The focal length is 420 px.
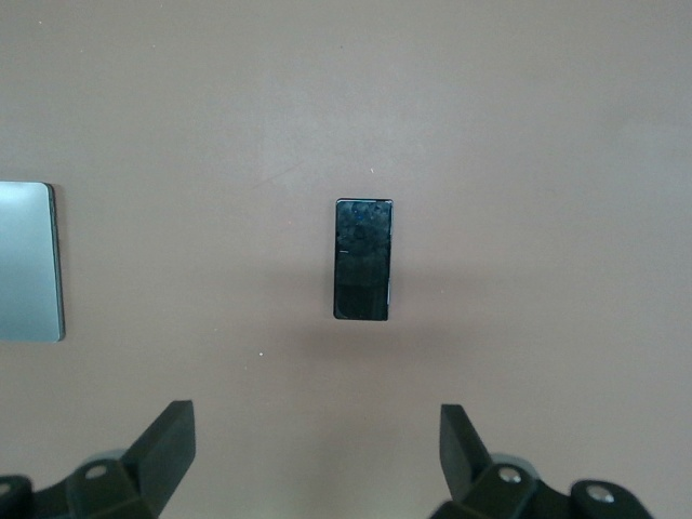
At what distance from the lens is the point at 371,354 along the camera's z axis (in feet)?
1.85

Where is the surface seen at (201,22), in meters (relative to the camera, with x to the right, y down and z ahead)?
(-0.179, -0.292, 0.505)

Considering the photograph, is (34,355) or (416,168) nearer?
(416,168)

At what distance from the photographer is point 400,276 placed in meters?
0.55

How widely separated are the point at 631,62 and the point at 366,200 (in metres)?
0.36

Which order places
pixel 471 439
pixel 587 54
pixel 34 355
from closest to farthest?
pixel 471 439
pixel 587 54
pixel 34 355

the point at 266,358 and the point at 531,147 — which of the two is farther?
the point at 266,358

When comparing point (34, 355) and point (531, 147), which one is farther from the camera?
point (34, 355)

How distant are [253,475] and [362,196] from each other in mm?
422

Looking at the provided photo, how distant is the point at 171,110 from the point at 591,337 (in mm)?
622

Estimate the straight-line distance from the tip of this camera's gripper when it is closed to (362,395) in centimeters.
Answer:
42.9

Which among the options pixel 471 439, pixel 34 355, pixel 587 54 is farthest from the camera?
pixel 34 355

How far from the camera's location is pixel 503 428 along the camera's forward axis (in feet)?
1.89

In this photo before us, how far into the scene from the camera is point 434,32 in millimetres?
503

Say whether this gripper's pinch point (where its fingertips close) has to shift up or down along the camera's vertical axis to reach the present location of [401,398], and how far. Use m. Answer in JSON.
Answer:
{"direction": "down", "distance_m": 0.129}

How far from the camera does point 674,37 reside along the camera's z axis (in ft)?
1.64

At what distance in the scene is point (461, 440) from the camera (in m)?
0.12

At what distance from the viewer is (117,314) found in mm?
561

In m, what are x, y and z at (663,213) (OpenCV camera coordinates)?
(0.403, -0.061, 0.530)

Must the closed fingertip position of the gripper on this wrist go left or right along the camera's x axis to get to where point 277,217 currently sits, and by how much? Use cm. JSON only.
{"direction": "left", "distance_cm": 8.1}

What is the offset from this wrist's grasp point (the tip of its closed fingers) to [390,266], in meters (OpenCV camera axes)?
(0.066, -0.053, 0.384)

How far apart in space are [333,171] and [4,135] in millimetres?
422

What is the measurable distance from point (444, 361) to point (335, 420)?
0.17 meters

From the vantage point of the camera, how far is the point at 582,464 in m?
0.58

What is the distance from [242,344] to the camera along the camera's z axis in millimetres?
565

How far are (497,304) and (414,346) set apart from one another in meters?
0.12

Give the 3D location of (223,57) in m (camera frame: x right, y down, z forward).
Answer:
(-0.154, -0.250, 0.511)
